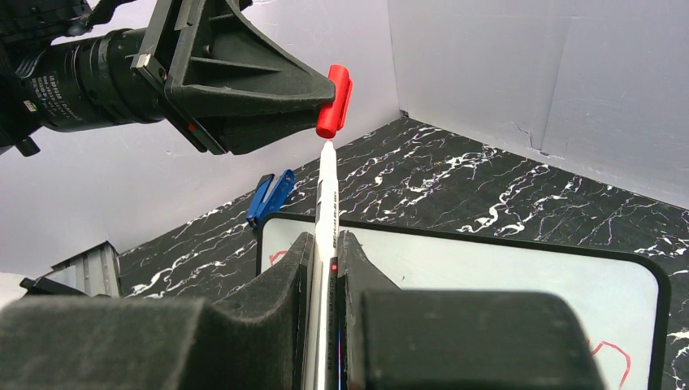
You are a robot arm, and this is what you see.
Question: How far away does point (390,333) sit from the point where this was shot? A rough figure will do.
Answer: 3 cm.

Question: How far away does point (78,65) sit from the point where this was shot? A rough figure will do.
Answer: 21 cm.

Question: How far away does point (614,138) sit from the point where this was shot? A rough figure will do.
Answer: 55 cm.

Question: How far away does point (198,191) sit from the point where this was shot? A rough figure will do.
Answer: 73 cm.

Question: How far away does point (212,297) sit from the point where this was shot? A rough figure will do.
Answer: 51 cm.

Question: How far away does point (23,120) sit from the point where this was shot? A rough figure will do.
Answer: 23 cm.

